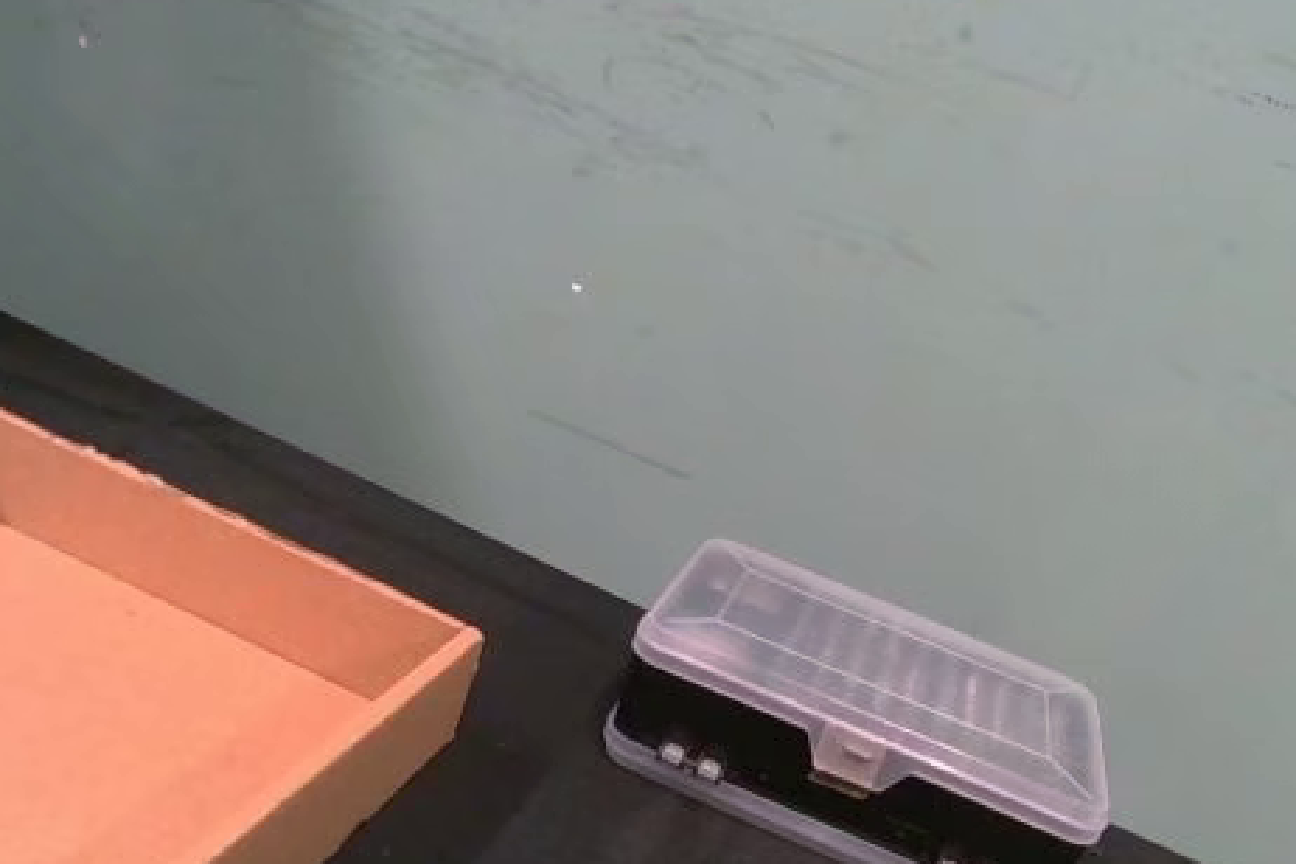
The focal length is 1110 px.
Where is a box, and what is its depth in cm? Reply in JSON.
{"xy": [792, 699], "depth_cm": 33.7}
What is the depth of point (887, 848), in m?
0.348
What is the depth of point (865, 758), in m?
0.336
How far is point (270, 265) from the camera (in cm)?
77.7
